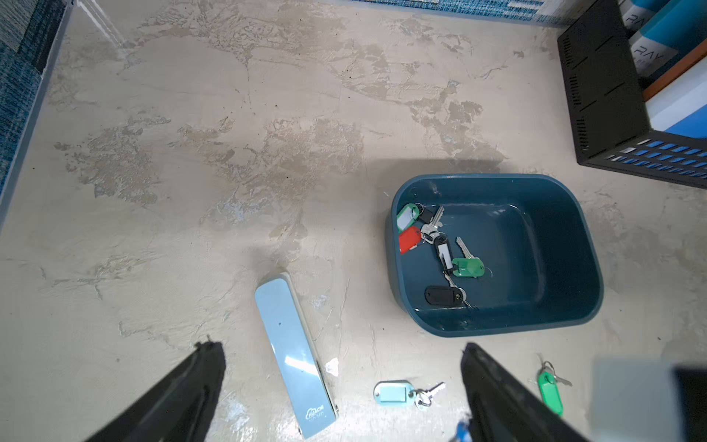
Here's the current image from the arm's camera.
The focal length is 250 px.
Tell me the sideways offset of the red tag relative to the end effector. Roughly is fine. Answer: Right 9 cm
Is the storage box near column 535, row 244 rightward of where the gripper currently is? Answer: Yes
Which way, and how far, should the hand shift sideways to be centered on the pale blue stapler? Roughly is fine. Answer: Left 4 cm
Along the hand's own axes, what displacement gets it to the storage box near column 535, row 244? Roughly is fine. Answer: Right 28 cm, down 11 cm, forward 23 cm
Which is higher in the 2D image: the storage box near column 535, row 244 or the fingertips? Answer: The storage box near column 535, row 244
